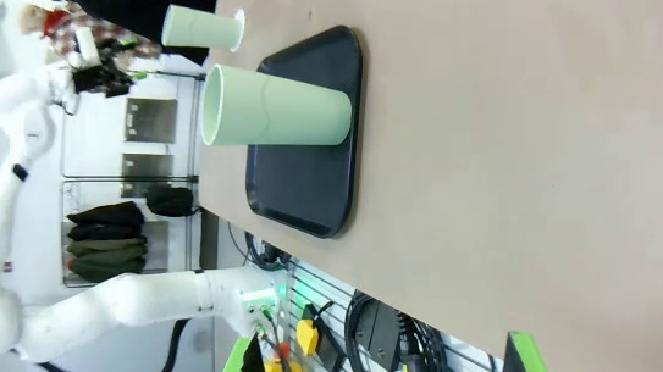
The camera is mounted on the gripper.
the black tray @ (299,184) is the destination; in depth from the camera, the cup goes farther
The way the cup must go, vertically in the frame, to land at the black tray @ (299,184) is down.
